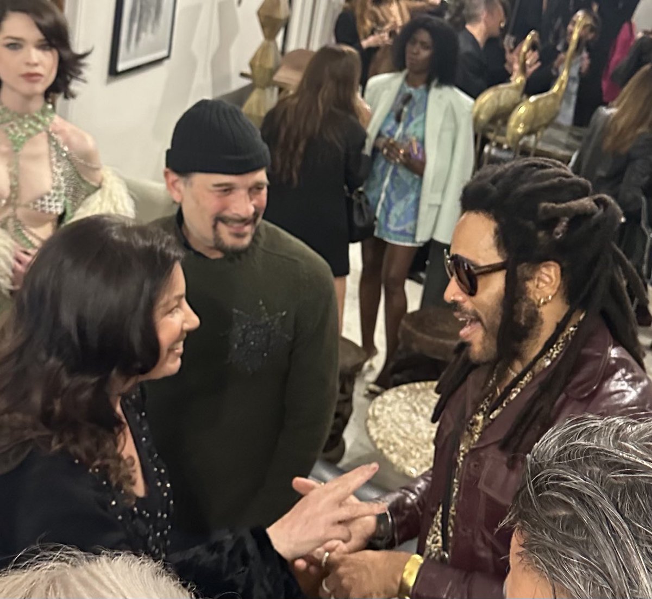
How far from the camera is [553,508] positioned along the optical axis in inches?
30.0

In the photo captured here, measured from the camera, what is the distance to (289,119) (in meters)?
3.33

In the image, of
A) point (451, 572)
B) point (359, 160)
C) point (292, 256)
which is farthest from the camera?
point (359, 160)

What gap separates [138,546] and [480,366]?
2.59ft

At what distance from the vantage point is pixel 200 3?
441 centimetres

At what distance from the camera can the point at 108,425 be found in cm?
135

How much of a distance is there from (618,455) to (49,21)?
83.0 inches

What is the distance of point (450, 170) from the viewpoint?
3768mm

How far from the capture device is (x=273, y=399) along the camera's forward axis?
2047 mm

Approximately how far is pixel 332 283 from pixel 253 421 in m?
0.44

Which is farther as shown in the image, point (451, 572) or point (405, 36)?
point (405, 36)

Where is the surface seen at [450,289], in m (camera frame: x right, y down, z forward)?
(0.26, -0.02, 1.54)

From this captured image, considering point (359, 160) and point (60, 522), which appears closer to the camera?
point (60, 522)

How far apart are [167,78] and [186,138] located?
98.3 inches

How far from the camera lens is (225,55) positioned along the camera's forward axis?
5.08 meters

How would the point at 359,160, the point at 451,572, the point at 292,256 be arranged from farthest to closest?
the point at 359,160 > the point at 292,256 > the point at 451,572

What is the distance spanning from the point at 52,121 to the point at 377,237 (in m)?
2.03

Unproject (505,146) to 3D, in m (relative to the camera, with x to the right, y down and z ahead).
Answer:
(1.15, -0.98, 4.71)

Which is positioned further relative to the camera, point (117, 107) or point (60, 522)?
point (117, 107)

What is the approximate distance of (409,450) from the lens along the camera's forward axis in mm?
2592

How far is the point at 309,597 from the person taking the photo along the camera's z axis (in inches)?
69.2

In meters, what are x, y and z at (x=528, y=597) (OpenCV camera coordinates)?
(0.21, 0.31, 0.77)

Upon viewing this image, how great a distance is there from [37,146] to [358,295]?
291cm
